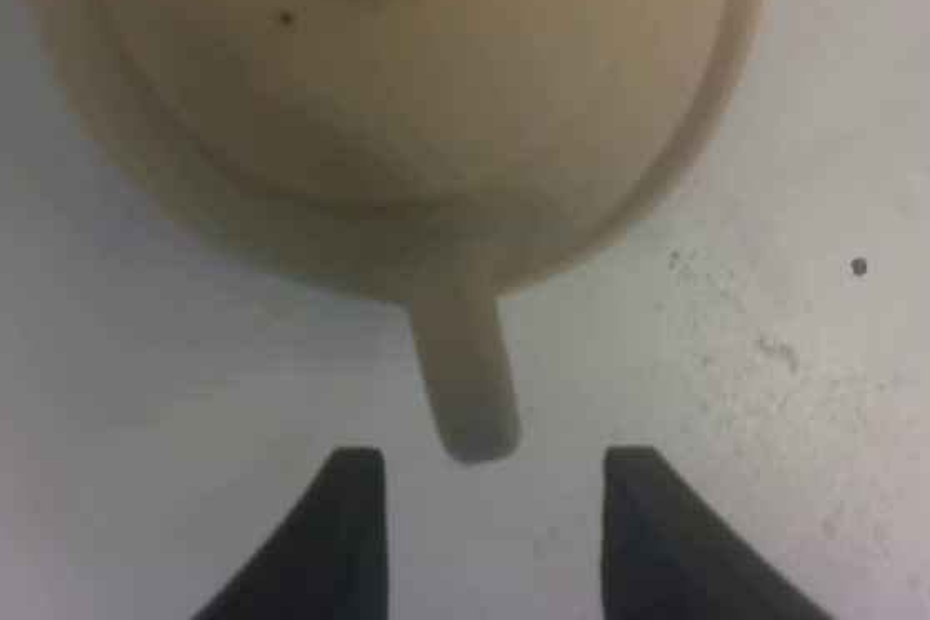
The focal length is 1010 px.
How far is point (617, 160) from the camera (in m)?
0.174
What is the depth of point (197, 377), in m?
0.191
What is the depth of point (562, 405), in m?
0.191
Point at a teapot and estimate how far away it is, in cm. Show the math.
Pixel: (385, 20)
Opposite edges: (95, 141), (705, 141)
Apparent size = 705 − 95 = 610 px
Physical size ≈ 10.7 cm
Distance from the camera = focal length × physical size ÷ apparent size = 1010 × 10.7 ÷ 610 = 17.7 cm
